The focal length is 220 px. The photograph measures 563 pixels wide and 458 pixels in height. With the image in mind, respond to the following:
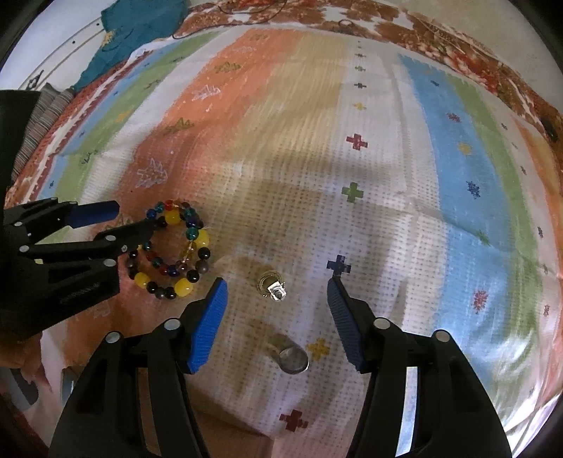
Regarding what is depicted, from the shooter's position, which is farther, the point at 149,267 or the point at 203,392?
the point at 149,267

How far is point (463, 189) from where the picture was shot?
15.7 centimetres

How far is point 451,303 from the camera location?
12.3cm

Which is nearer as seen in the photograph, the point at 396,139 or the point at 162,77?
the point at 396,139

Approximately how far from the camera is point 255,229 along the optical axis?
155mm

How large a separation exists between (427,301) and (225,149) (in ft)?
0.69

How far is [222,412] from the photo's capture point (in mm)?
110

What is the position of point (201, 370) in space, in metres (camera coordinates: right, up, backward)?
(-0.056, -0.099, -0.122)

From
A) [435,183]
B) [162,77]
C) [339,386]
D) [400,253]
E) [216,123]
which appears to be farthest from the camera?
[162,77]

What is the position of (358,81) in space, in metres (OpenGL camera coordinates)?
(0.101, 0.193, -0.220)

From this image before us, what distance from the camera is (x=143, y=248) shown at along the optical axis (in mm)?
154

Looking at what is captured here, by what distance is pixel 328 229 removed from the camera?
15.0cm

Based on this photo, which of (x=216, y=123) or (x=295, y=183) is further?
(x=216, y=123)

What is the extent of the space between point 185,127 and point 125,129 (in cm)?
11.3

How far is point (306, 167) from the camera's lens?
169 mm

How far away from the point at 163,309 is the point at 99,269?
0.08m

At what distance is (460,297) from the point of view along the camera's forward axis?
0.12 meters

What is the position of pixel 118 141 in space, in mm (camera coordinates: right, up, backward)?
(-213, 117, -206)

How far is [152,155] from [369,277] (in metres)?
0.23

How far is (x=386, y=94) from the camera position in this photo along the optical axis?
0.685 feet

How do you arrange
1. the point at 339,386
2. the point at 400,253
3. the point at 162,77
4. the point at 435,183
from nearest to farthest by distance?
the point at 339,386, the point at 400,253, the point at 435,183, the point at 162,77

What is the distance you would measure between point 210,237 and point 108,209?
0.316 feet

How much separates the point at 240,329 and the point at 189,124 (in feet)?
0.70
